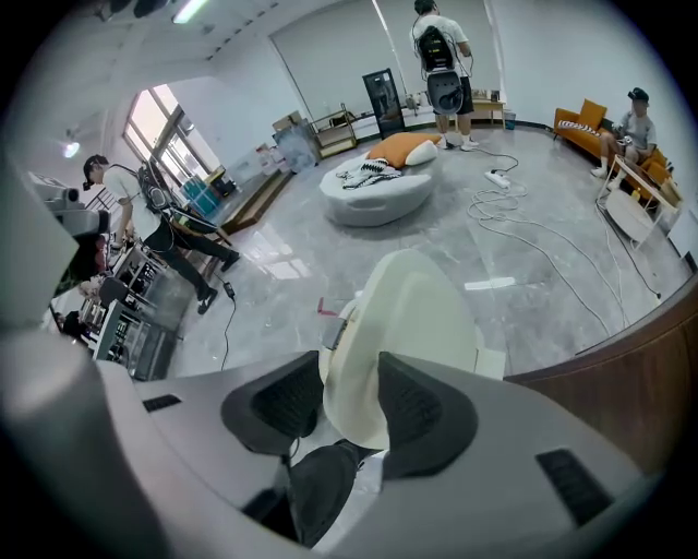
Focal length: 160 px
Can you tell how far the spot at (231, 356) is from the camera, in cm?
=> The depth is 86.6 centimetres.
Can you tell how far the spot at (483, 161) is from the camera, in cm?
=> The depth is 111.9 centimetres.
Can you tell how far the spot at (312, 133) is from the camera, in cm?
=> The depth is 230.7 centimetres.
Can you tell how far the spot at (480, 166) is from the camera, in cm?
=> The depth is 108.7 centimetres.
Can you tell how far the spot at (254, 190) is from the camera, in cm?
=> The depth is 229.6 centimetres.
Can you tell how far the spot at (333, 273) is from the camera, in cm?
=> The depth is 95.9 centimetres.
